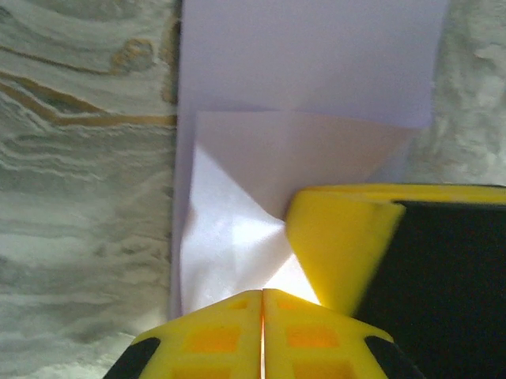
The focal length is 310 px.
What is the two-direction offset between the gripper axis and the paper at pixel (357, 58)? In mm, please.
31 millimetres to the right, 67 millimetres up
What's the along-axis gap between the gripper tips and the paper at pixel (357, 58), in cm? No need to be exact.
4 centimetres
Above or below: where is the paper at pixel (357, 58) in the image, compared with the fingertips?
above
